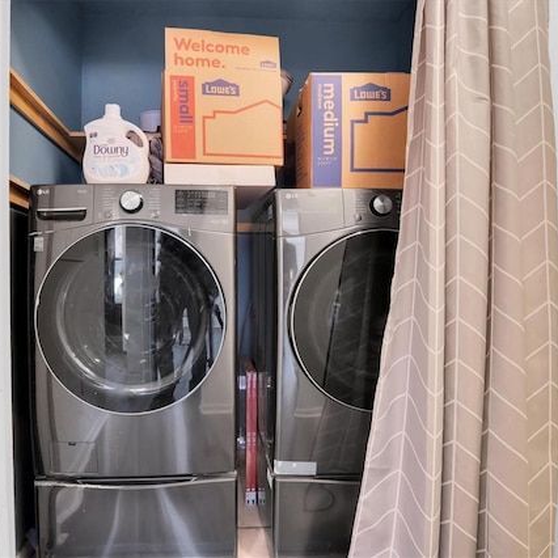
the orange and white box at (222, 98) physical width (m) = 0.42
the white plastic jug span across (m) = 0.24
3D distance between the white plastic jug at (114, 149) and the orange and white box at (222, 98) (m) = 0.41
the orange and white box at (222, 98) depth (from camera) (m) = 1.55
